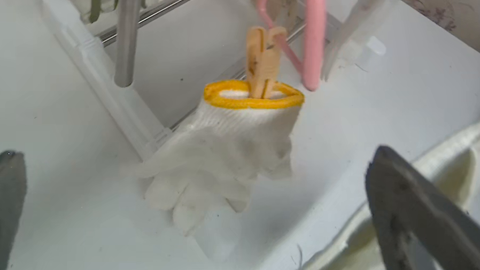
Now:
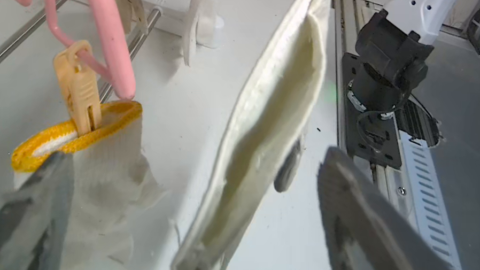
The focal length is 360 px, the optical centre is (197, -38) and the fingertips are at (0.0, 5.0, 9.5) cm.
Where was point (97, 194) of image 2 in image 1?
[246, 148]
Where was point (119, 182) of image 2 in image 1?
[265, 148]
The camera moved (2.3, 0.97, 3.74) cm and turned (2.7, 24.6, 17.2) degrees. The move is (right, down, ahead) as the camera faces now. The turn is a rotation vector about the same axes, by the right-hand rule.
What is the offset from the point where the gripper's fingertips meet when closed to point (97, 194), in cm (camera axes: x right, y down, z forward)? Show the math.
Match in image 1: (246, 148)
Lens distortion: small, but non-square pixels can throw off triangulation
Depth by eye ≈ 22.8 cm
Right of the camera ≈ -6.4 cm
Down from the camera ≈ 13.8 cm
Offset = (right, down, depth) − fingertips = (-6.4, 13.8, 22.8) − (0.0, 5.0, 9.5) = (-6.4, 8.8, 13.3) cm
Between the fingers? no
